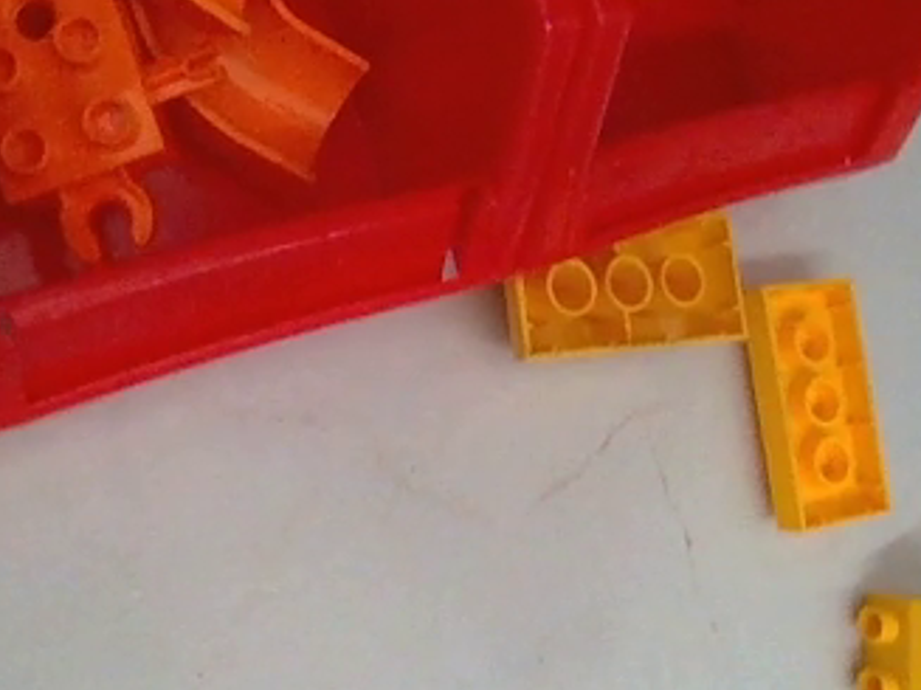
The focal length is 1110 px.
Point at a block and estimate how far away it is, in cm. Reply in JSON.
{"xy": [809, 367], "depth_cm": 29.1}
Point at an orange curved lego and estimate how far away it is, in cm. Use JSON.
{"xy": [283, 91], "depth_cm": 23.6}
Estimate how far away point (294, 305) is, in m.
0.21
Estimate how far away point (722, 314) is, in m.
0.27
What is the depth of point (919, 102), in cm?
27.2
